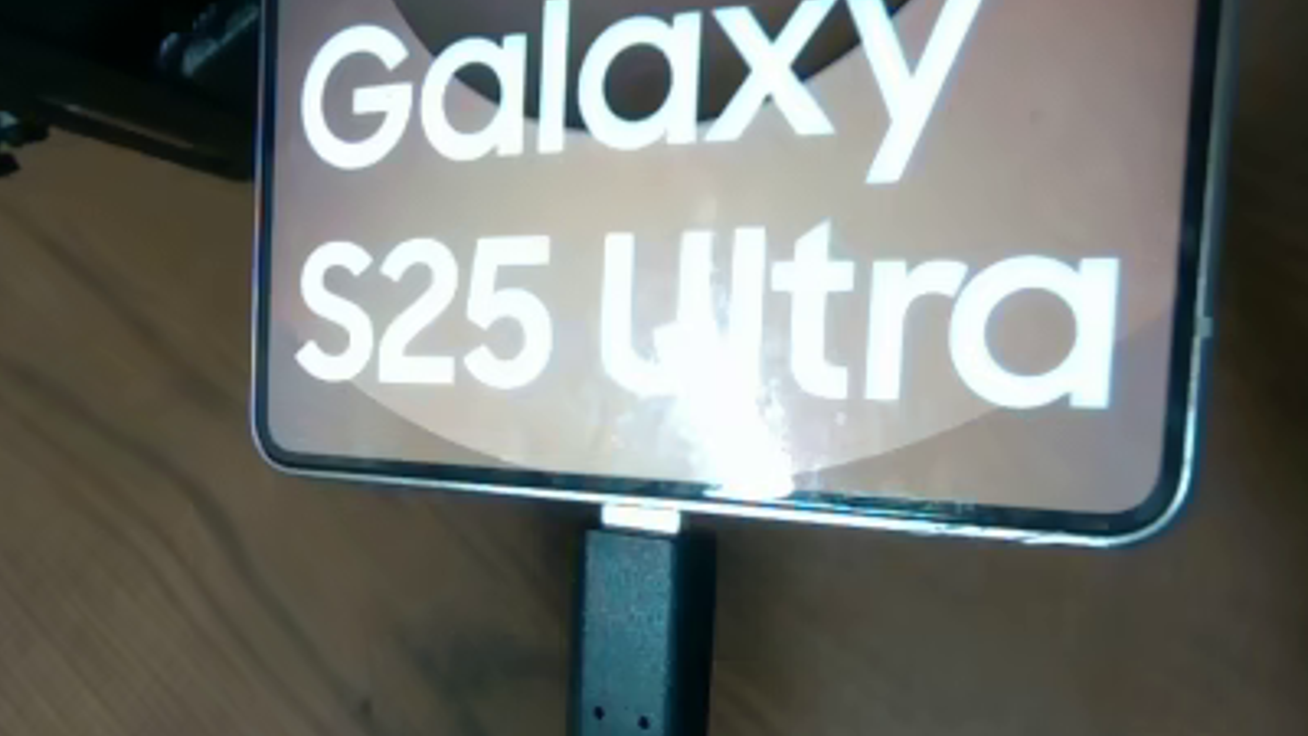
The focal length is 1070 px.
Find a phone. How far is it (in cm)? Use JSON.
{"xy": [737, 178], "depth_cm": 8.0}
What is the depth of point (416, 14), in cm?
8.9
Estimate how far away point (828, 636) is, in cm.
34.4
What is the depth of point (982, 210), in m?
0.074
